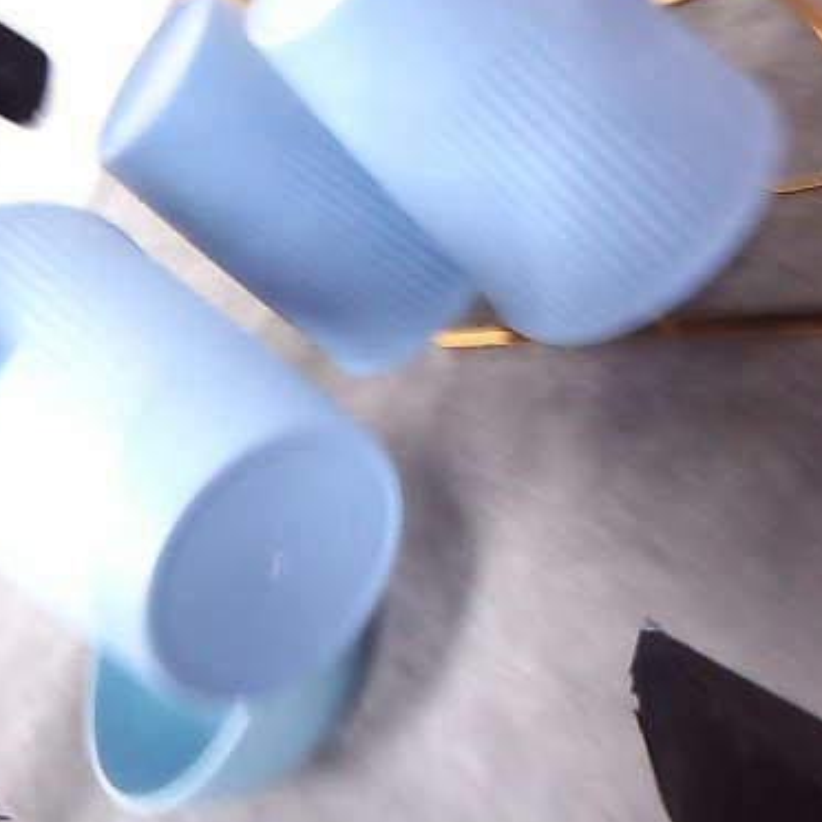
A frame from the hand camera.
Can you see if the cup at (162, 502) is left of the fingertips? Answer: Yes.
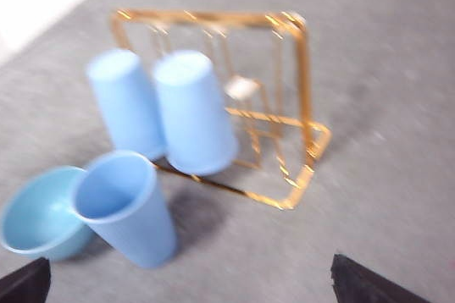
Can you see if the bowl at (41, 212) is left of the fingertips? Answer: Yes.
